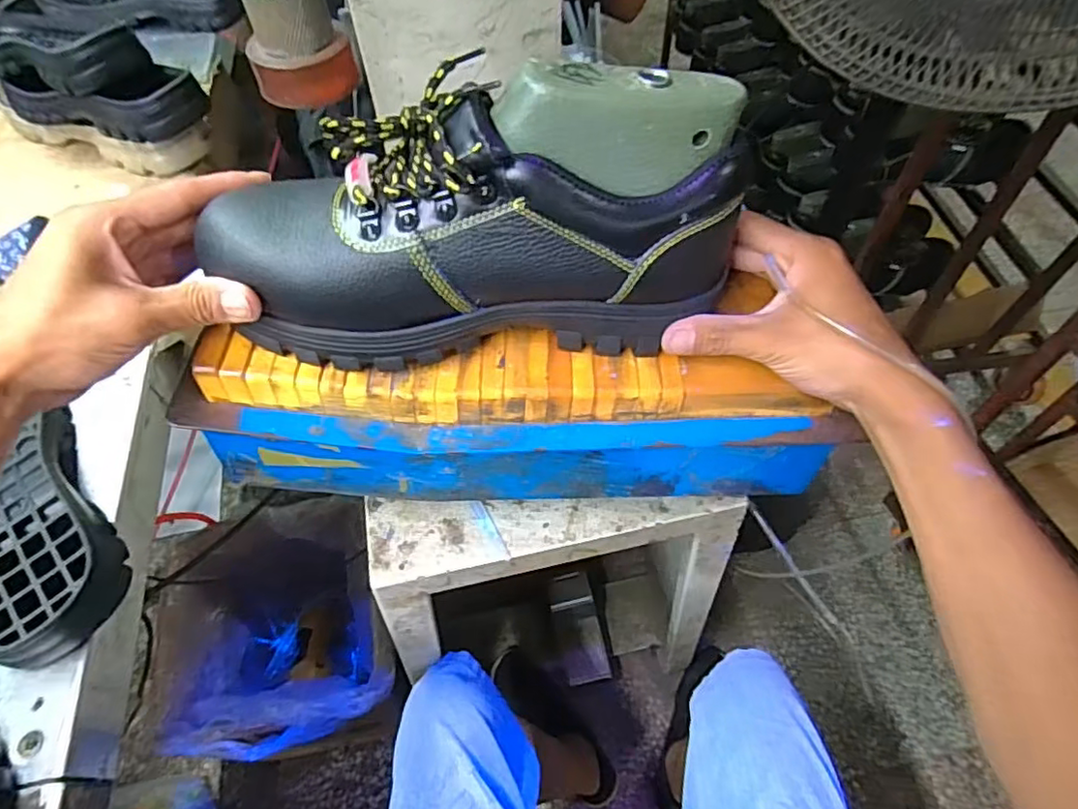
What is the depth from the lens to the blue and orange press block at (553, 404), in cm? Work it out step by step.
Edges: (168, 421), (857, 429)
Real size across the line of sight ~ 44.6 cm
Apparent size = sqrt((857 - 168)**2 + (429 - 421)**2) = 689 px
Focal length ~ 620 px
Depth = focal length * real size / apparent size = 620 * 44.6 / 689 = 40.1 cm
